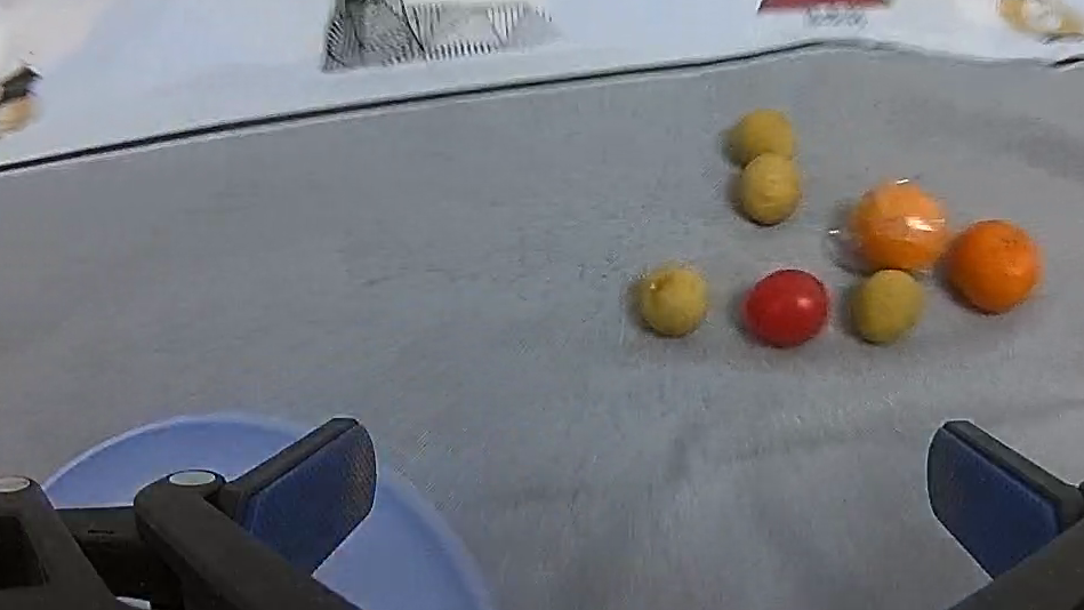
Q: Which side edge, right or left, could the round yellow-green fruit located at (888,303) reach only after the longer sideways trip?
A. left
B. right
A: A. left
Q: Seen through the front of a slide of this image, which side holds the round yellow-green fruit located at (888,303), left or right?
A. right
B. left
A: A. right
